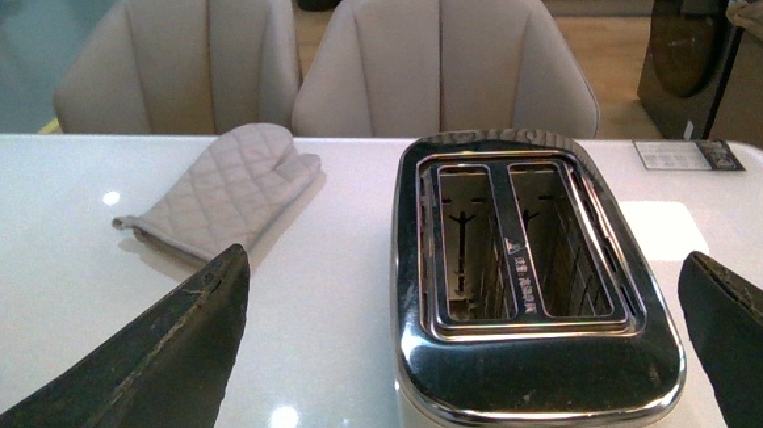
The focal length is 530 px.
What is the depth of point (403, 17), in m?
0.89
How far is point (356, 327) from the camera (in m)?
0.50
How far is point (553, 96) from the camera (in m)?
0.85
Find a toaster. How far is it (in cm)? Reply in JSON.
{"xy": [539, 347], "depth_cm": 26.3}
